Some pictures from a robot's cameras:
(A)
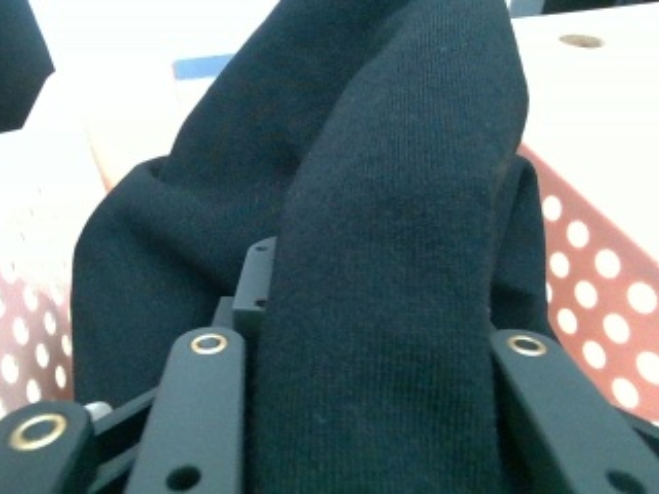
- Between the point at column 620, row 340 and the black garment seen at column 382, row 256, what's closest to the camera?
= black garment seen at column 382, row 256
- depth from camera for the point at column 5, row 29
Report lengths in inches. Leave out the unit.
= 41.9
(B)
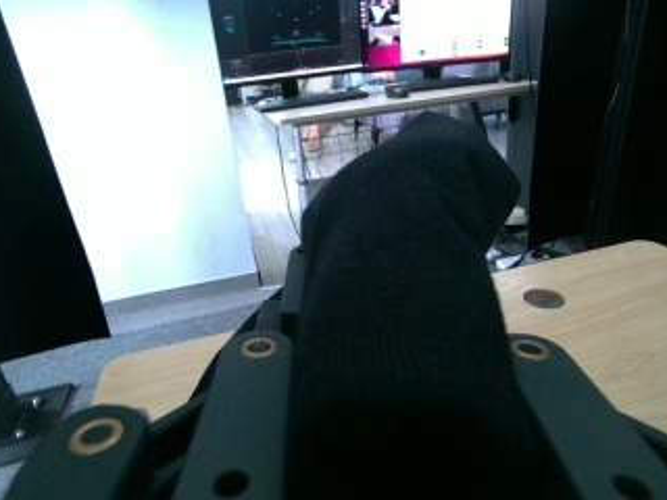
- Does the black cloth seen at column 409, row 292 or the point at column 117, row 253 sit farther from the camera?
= point at column 117, row 253
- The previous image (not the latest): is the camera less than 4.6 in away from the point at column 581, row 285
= No.
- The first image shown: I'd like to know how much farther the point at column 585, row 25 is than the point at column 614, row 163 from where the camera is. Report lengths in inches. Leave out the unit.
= 8.1
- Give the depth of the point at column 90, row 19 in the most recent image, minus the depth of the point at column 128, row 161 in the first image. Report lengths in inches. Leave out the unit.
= 48.3
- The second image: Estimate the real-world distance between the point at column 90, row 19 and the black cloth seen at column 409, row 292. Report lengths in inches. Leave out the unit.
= 72.1
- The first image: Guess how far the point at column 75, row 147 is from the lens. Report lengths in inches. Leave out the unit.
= 9.3
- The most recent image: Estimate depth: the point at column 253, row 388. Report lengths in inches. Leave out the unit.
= 2.8
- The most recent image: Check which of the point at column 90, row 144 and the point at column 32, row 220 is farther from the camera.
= point at column 90, row 144
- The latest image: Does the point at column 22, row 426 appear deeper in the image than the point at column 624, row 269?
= Yes.
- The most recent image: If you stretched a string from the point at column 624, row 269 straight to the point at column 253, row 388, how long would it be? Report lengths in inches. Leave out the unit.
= 27.2
